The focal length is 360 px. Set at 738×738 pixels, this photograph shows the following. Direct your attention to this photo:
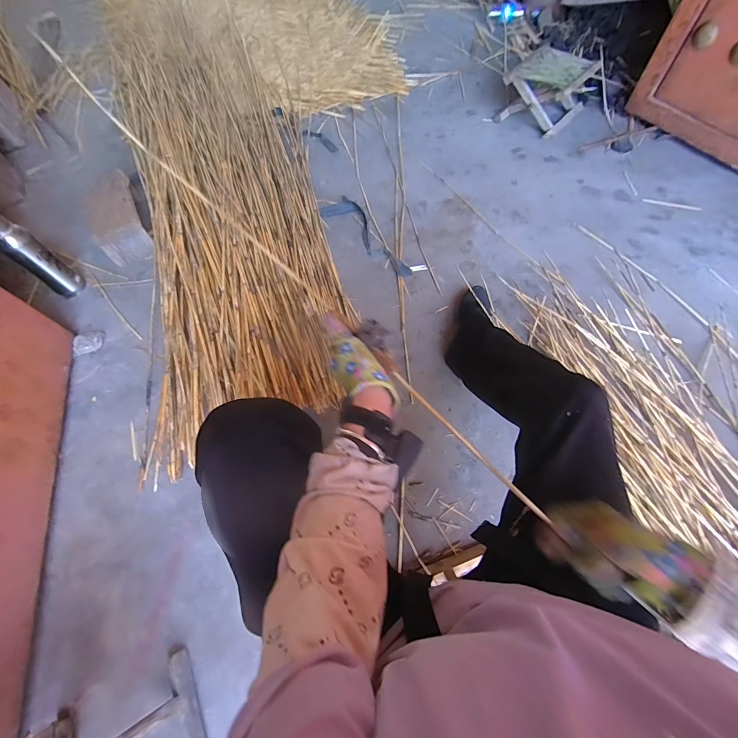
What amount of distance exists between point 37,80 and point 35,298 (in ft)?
4.12

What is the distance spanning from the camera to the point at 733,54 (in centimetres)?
104.3

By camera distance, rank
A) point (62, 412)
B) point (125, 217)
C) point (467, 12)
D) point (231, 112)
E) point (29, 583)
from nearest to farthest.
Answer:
1. point (29, 583)
2. point (62, 412)
3. point (125, 217)
4. point (231, 112)
5. point (467, 12)

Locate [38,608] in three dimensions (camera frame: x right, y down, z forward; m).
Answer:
(-0.690, 0.501, 0.743)

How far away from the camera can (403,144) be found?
133.5 centimetres

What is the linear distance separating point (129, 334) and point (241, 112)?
0.98 metres

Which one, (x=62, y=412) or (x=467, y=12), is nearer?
(x=62, y=412)

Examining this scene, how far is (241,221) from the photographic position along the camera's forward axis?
1.07 metres

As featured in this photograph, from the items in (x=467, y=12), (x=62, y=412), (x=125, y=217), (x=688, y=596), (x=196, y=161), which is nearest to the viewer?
(x=688, y=596)

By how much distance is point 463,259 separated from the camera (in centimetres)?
108.9

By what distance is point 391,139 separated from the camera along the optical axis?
1355mm

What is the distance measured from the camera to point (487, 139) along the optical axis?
4.401ft

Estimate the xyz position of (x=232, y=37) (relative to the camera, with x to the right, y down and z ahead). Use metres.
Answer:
(-0.626, -1.518, 1.631)

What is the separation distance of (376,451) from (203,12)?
240.0cm

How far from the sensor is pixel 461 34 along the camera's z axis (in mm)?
1657

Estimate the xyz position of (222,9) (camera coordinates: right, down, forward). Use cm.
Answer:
(-71.4, -175.8, 174.2)

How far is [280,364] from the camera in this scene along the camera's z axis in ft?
2.72

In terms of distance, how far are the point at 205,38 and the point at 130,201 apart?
3.529 feet

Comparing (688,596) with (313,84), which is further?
(313,84)

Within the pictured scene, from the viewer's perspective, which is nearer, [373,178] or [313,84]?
[373,178]

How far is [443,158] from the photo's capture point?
1303 millimetres

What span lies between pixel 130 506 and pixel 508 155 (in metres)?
1.60

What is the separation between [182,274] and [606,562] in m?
1.10
